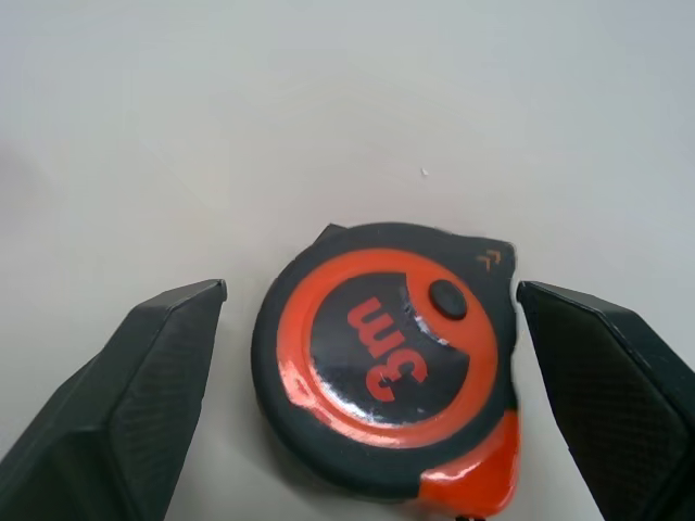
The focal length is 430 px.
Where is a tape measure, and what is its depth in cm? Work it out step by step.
Position in the image: (384, 333)
Edge pixels: (385, 224), (385, 498)
Span in the image = 498 - 224 = 274 px
Real span ≈ 5.5 cm
Depth = focal length * real span / span in the image = 430 * 5.5 / 274 = 8.6 cm
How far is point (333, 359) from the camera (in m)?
0.082
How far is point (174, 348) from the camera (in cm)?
7.0
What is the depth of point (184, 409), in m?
0.072
